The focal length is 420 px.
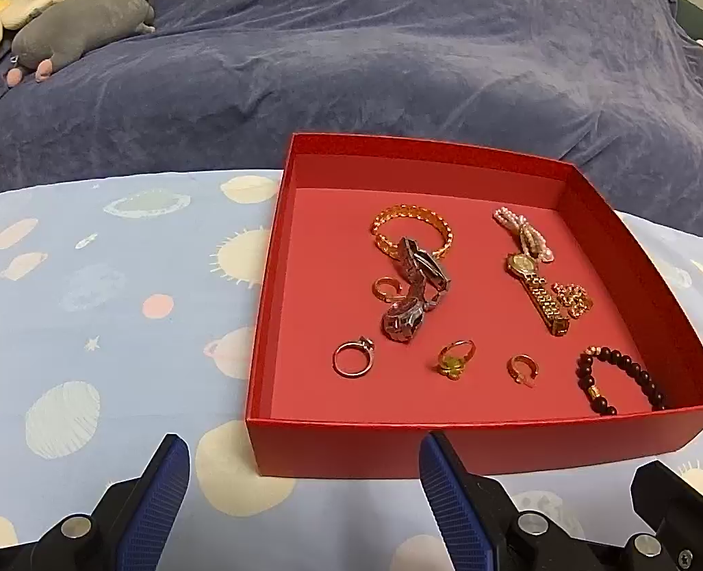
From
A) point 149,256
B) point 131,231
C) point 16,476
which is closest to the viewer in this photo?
point 16,476

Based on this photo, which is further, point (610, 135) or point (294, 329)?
point (610, 135)

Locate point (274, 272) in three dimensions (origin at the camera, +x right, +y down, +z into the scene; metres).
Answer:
(-0.038, -0.007, 0.210)

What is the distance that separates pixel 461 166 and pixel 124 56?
32.63 inches

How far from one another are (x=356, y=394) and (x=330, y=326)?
0.045 metres

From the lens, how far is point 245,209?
313 millimetres

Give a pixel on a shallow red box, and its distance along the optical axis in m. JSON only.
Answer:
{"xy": [476, 447], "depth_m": 0.153}

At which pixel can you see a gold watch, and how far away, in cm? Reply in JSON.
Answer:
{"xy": [537, 289], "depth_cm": 26.4}

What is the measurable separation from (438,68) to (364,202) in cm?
56.1

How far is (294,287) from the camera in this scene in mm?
250

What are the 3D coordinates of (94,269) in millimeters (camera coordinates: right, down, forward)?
(-175, -15, 254)

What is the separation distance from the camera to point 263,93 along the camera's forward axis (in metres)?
0.725

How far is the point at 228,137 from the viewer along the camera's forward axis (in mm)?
762

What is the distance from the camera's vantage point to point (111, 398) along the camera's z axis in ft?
0.604

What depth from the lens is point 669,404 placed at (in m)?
0.198

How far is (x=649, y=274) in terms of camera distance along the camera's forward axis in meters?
0.230

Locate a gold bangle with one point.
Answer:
(412, 228)

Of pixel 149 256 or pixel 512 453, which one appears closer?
pixel 512 453

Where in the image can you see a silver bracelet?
(403, 321)

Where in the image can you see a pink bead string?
[523,231]

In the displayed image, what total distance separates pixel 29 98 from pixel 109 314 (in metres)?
0.872

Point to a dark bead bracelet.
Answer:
(619, 378)

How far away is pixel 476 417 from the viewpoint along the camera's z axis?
0.196 meters
